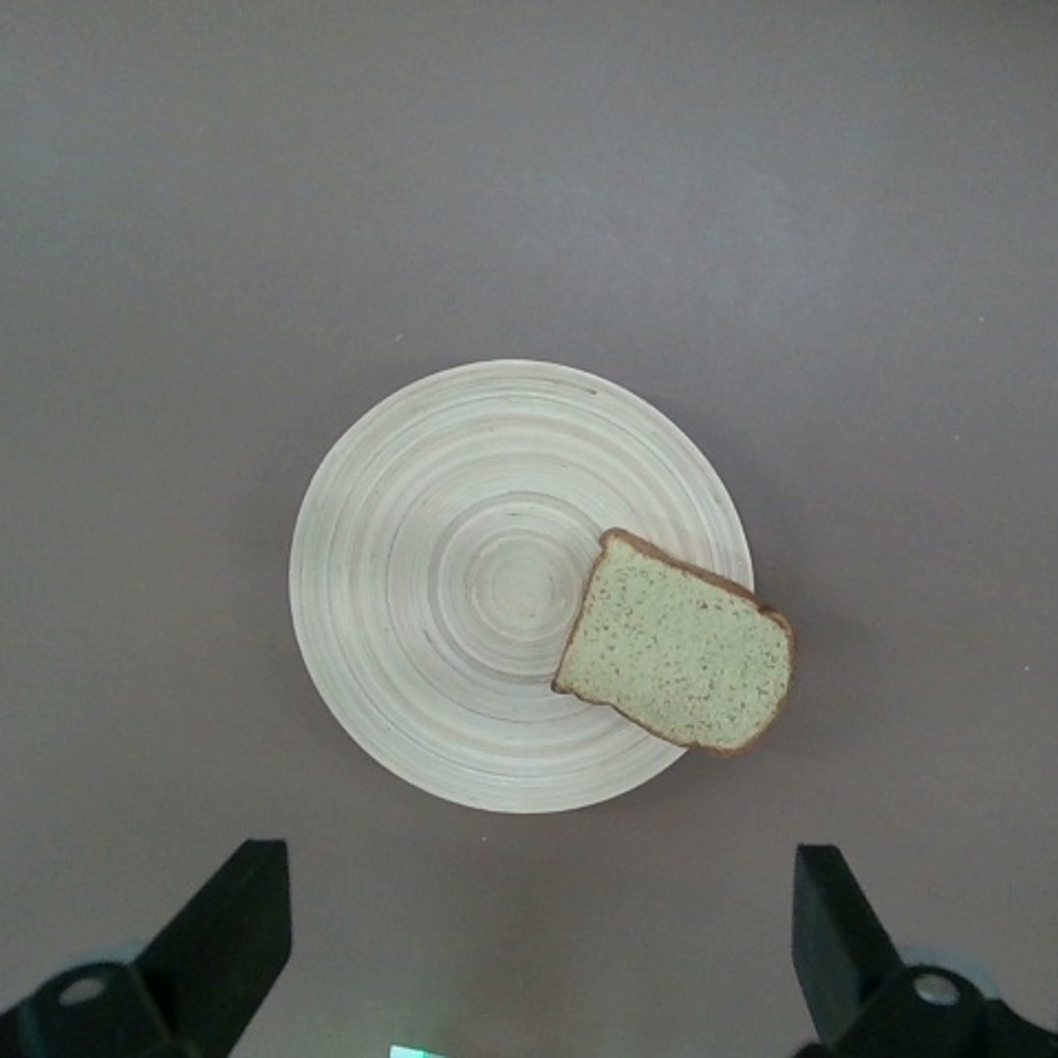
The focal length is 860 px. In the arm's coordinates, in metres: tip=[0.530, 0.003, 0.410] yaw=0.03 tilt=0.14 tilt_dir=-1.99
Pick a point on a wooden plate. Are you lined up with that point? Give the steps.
Wooden plate: pixel (441, 585)
Where the gripper would land: (620, 503)
Gap right in the image ~ -0.121 m
Gap up in the image ~ -0.054 m
Image right, in the arm's axes = (cos(yaw), sin(yaw)) = (cos(0.03), sin(0.03)) = (1.000, 0.030)
Image up, in the arm's axes = (-sin(yaw), cos(yaw)) = (-0.030, 1.000)
Move = gap right * image right + gap up * image up = -0.121 * (1.000, 0.030) + (-0.054) * (-0.030, 1.000) = (-0.119, -0.058) m
New position = tip + move = (0.530, 0.003) + (-0.119, -0.058) = (0.411, -0.055) m
Distance to move = sqrt((-0.119)**2 + (-0.058)**2) = 0.132 m
Lined up (within 0.02 m)? 0.132 >= 0.02, so no
